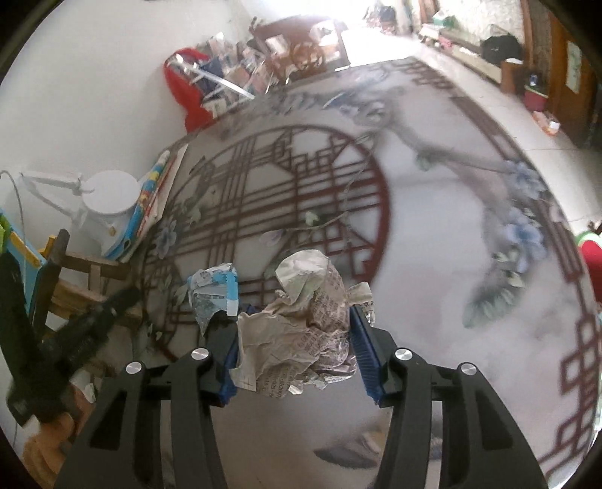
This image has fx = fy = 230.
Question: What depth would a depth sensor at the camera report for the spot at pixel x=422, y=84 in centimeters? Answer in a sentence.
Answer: I'd estimate 32.4 cm.

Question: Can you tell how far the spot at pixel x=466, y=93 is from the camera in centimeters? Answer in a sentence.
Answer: I'd say 27.3 cm.

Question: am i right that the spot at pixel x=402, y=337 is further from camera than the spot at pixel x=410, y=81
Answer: nope

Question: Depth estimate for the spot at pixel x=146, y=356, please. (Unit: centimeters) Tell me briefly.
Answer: 27.0 cm, roughly.

